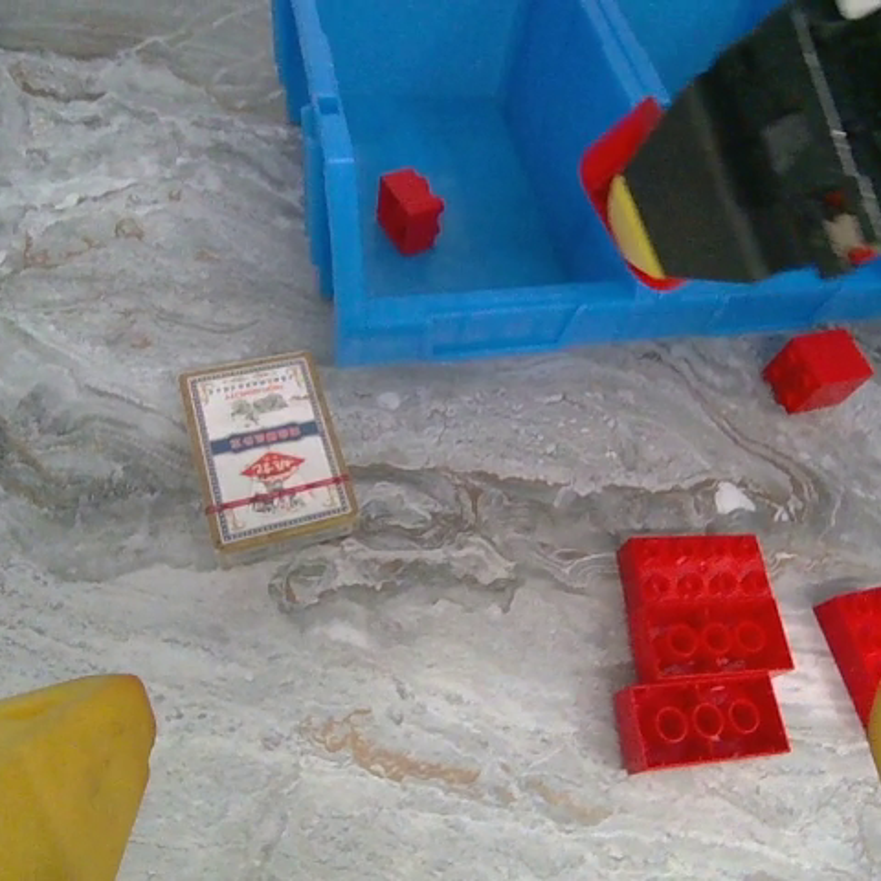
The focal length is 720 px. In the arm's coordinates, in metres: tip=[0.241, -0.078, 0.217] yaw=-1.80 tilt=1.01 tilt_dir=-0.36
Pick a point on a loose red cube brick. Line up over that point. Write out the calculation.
Loose red cube brick: pixel (819, 369)
Where the gripper would land: (392, 819)
Offset right in the image ≈ 0.206 m
Offset up in the image ≈ 0.214 m
Image right, in the arm's axes = (cos(yaw), sin(yaw)) = (cos(-1.80), sin(-1.80)) = (-0.227, -0.974)
Image up, in the arm's axes = (-sin(yaw), cos(yaw)) = (0.974, -0.227)
Move = offset right × image right + offset up × image up = 0.206 × (-0.227, -0.974) + 0.214 × (0.974, -0.227) = (0.162, -0.249) m
Target = tip + move = (0.241, -0.078) + (0.162, -0.249) = (0.403, -0.327) m
Distance to move = √(0.162² + (-0.249)²) = 0.297 m
Lined up before the move (within 0.02 m)? 0.297 ≥ 0.02, so no
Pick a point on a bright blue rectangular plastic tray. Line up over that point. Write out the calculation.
Bright blue rectangular plastic tray: pixel (507, 320)
Where the gripper would land: (392, 819)
Offset right in the image ≈ 0.032 m
Offset up in the image ≈ 0.202 m
Image right, in the arm's axes = (cos(yaw), sin(yaw)) = (cos(-1.80), sin(-1.80)) = (-0.227, -0.974)
Image up, in the arm's axes = (-sin(yaw), cos(yaw)) = (0.974, -0.227)
Move = offset right × image right + offset up × image up = 0.032 × (-0.227, -0.974) + 0.202 × (0.974, -0.227) = (0.189, -0.077) m
Target = tip + move = (0.241, -0.078) + (0.189, -0.077) = (0.430, -0.155) m
Distance to move = √(0.189² + (-0.077)²) = 0.204 m
Lined up before the move (within 0.02 m)? 0.204 ≥ 0.02, so no
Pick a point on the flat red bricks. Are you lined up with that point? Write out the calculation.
Flat red bricks: pixel (703, 602)
Where the gripper would land: (392, 819)
Offset right in the image ≈ 0.125 m
Offset up in the image ≈ 0.085 m
Image right, in the arm's axes = (cos(yaw), sin(yaw)) = (cos(-1.80), sin(-1.80)) = (-0.227, -0.974)
Image up, in the arm's axes = (-sin(yaw), cos(yaw)) = (0.974, -0.227)
Move = offset right × image right + offset up × image up = 0.125 × (-0.227, -0.974) + 0.085 × (0.974, -0.227) = (0.054, -0.141) m
Target = tip + move = (0.241, -0.078) + (0.054, -0.141) = (0.295, -0.219) m
Distance to move = √(0.054² + (-0.141)²) = 0.151 m
Lined up (within 0.02 m)? 0.151 ≥ 0.02, so no
